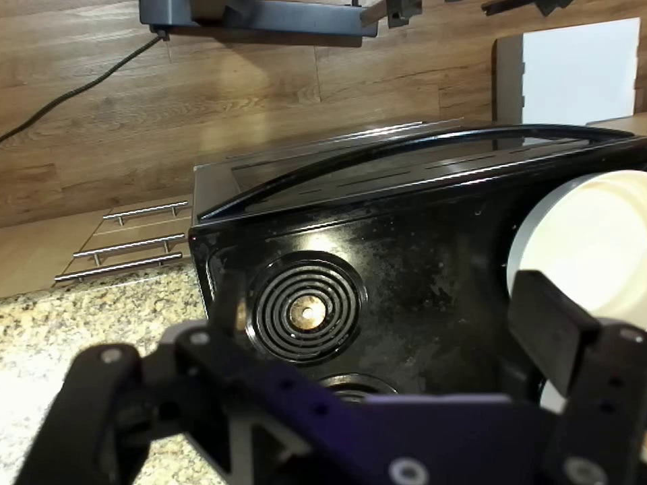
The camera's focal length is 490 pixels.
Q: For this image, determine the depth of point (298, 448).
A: 3.1 inches.
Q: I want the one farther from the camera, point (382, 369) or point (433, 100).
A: Point (433, 100).
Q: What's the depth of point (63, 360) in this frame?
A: 28.2 inches.
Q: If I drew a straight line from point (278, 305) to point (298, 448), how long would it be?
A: 25.3 inches.
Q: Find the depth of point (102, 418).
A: 3.4 inches.
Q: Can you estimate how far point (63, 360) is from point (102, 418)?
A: 28.9 inches.
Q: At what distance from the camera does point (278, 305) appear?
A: 28.3 inches.
